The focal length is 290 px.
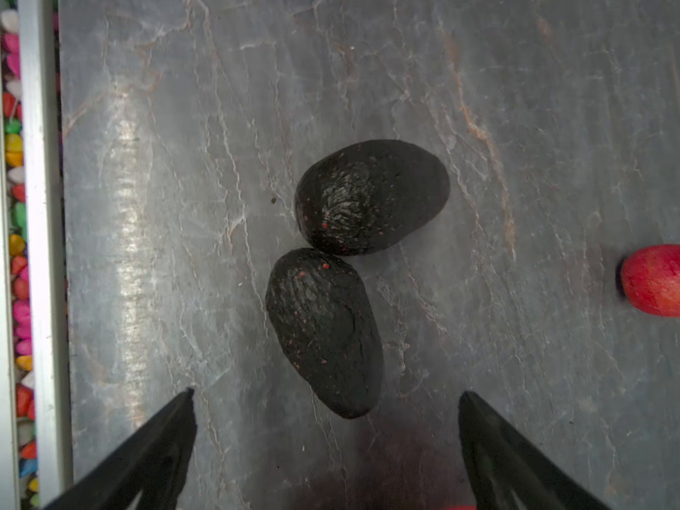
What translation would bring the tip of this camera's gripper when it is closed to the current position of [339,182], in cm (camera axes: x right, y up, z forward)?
(0.6, 8.0, 4.1)

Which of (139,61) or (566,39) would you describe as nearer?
(139,61)

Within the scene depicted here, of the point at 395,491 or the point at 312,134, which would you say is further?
the point at 395,491

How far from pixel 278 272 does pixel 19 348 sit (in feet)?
0.460

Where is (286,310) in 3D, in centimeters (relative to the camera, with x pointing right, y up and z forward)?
(-2.6, -2.4, 13.6)

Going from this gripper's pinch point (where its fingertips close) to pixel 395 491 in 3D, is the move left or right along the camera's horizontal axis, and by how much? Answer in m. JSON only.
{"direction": "right", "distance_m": 0.044}

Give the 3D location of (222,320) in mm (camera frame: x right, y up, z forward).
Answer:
(-69, -36, 166)

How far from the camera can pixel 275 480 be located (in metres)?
0.177

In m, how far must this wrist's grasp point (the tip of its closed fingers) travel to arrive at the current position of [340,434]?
0.114

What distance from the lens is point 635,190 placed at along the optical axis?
28.5 cm

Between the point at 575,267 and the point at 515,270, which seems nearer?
the point at 515,270

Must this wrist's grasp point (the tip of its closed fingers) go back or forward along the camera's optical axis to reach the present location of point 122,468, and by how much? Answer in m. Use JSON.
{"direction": "back", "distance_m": 0.034}

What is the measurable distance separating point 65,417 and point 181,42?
20.3cm

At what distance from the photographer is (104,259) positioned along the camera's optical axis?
0.479ft

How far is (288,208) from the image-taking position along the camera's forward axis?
178 millimetres

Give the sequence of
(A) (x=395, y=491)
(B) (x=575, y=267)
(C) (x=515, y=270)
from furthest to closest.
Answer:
(B) (x=575, y=267)
(C) (x=515, y=270)
(A) (x=395, y=491)

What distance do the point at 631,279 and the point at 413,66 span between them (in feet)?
0.809

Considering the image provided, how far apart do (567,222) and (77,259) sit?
0.351m

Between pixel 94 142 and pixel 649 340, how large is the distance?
0.468 m

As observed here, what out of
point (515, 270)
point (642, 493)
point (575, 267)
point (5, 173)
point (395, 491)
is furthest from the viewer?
point (642, 493)

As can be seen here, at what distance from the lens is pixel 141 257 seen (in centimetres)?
15.2

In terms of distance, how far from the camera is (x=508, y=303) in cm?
23.5

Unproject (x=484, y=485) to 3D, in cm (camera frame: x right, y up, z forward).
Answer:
(4.0, -6.1, 8.5)

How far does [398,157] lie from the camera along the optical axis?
0.146 meters

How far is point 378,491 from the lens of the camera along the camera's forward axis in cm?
20.0

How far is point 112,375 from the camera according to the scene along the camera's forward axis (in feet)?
0.486

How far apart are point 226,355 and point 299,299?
6.8cm
